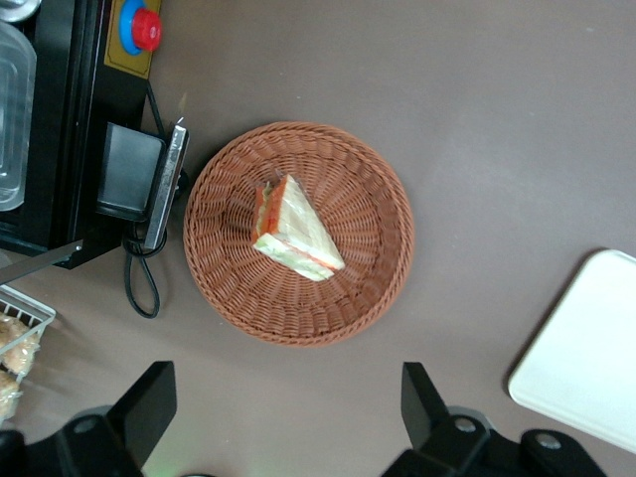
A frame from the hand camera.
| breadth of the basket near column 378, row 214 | 29.0 cm |
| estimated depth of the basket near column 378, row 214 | 51.5 cm |
